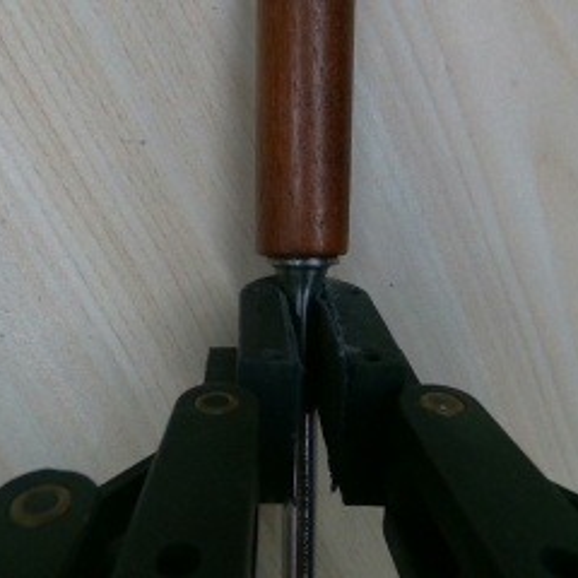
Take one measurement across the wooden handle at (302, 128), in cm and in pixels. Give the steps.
Real size: about 1.4 cm
Endpoints: (258, 128), (350, 128)
Size in pixels = 350 - 258 = 92 px
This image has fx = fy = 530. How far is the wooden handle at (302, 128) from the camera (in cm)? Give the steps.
Distance = focal length * real size / size in pixels = 530 * 1.4 / 92 = 8.1 cm
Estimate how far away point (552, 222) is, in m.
0.120
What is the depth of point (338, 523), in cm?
10.9
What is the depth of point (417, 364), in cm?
11.9
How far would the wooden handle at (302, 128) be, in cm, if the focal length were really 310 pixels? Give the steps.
Distance = focal length * real size / size in pixels = 310 * 1.4 / 92 = 4.7 cm
